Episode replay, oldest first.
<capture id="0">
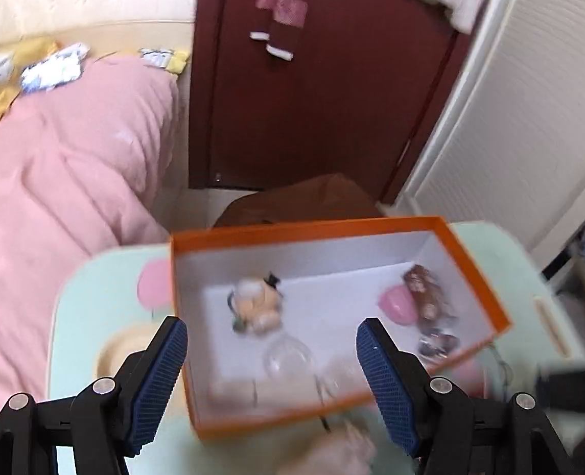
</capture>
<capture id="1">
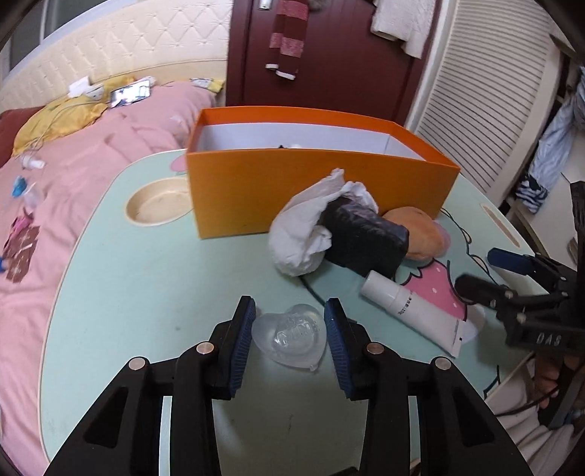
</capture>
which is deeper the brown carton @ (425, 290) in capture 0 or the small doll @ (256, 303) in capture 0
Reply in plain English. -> The brown carton is more distant.
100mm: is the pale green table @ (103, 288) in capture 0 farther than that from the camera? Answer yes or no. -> yes
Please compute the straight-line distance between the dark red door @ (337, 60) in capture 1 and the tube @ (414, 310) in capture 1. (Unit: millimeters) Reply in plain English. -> approx 942mm
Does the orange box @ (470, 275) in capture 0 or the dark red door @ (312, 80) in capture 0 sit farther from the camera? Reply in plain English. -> The dark red door is deeper.
